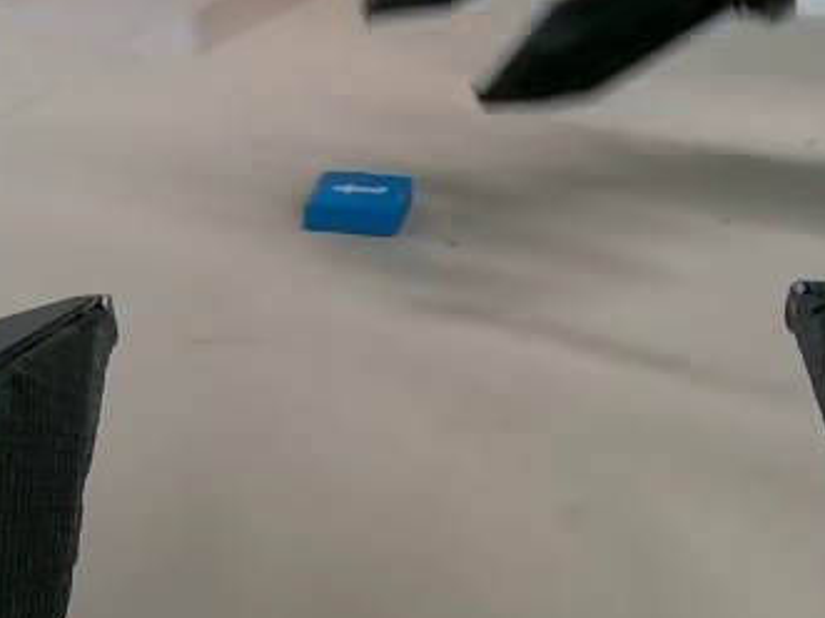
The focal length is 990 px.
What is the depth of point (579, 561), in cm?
19.1
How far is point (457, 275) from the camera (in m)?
0.300
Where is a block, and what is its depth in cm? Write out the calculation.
Location: (362, 205)
Edge pixels: (311, 199), (410, 208)
Apparent size = √((410 − 311)² + (208 − 199)²) = 99 px
Actual size ≈ 3.2 cm
Distance = focal length × actual size ÷ apparent size = 990 × 3.2 ÷ 99 = 32.0 cm
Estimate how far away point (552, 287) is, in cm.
29.2
